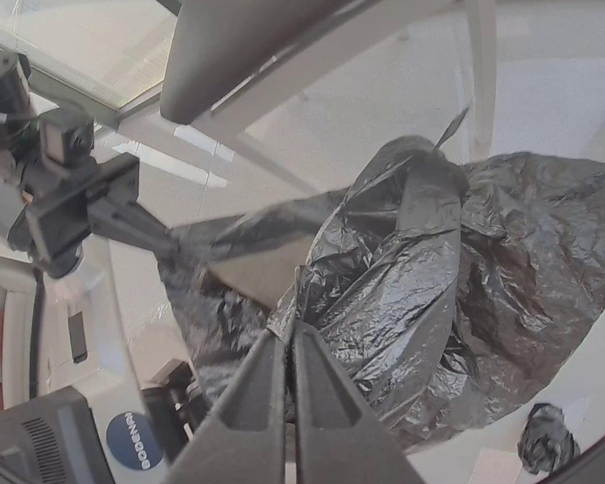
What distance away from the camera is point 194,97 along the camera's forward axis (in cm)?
21.1

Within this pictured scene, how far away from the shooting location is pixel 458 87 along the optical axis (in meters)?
0.47

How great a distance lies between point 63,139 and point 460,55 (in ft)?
2.39

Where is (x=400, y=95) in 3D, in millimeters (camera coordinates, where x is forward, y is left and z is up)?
(547, -237, 332)

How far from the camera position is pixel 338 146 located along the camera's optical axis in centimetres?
62.0

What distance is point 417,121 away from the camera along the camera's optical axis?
521 millimetres

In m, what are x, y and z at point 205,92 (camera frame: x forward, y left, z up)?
(0.207, 0.087, 0.132)

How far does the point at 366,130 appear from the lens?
58.5cm

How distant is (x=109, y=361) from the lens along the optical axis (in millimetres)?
326

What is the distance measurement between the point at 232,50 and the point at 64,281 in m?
0.46

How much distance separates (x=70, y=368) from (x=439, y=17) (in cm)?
107.4

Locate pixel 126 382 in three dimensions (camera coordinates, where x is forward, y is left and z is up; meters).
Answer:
(0.315, 0.235, -0.206)

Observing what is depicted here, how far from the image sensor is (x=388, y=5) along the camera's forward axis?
0.17 meters

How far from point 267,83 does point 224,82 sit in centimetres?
5.3

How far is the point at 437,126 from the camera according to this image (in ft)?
1.63

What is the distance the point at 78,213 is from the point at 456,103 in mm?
647

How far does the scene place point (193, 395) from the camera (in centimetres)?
47.2

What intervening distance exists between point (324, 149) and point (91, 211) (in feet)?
1.85
